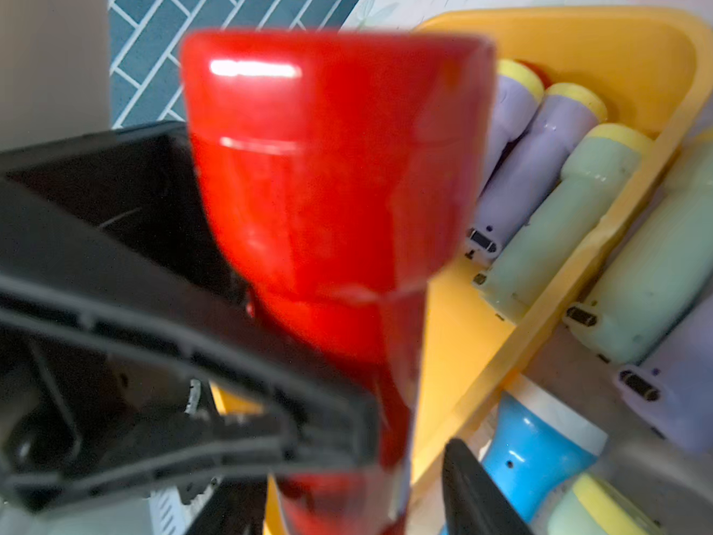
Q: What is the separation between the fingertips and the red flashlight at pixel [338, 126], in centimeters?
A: About 8.2 cm straight-line.
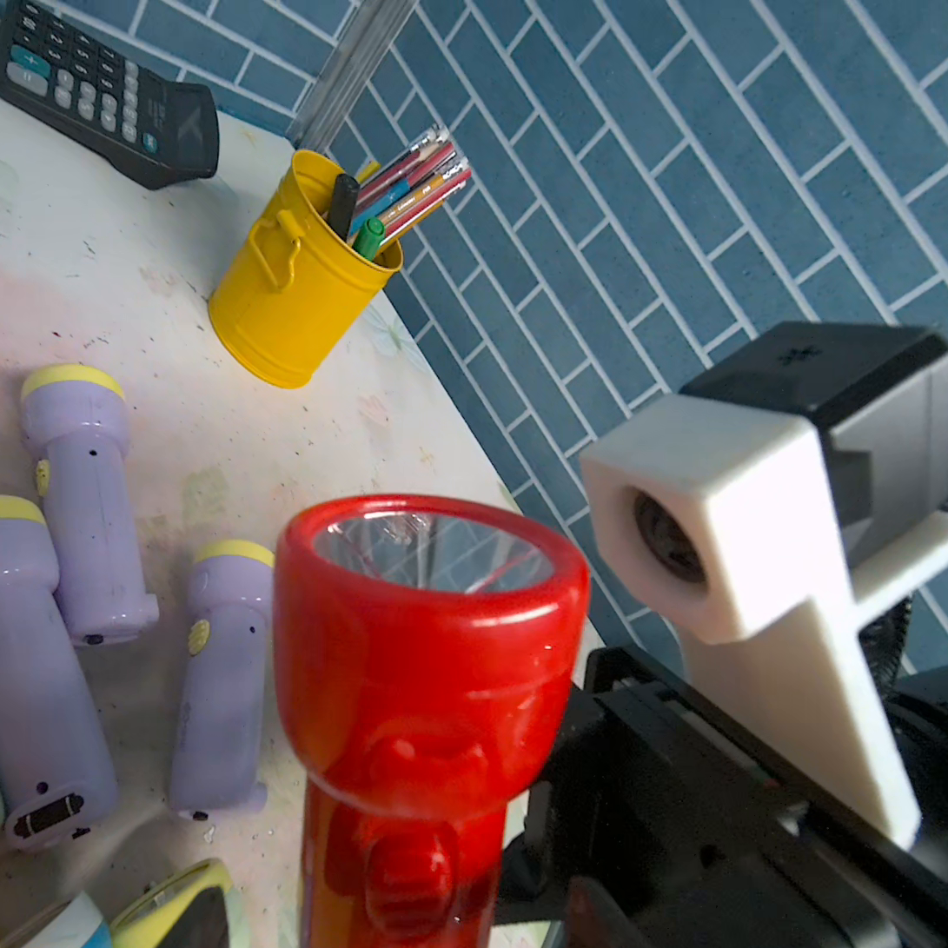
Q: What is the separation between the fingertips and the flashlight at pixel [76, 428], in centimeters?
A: About 24.9 cm straight-line.
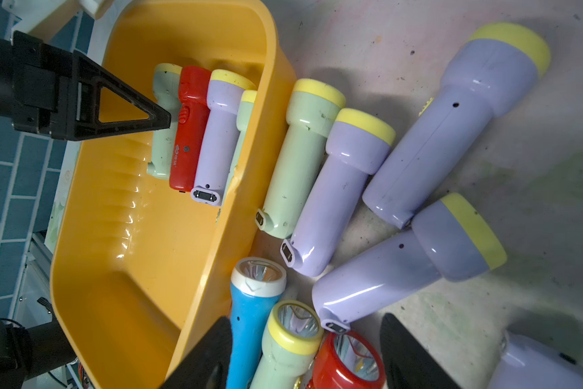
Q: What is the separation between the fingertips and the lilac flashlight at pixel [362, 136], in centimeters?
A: About 11.3 cm straight-line.
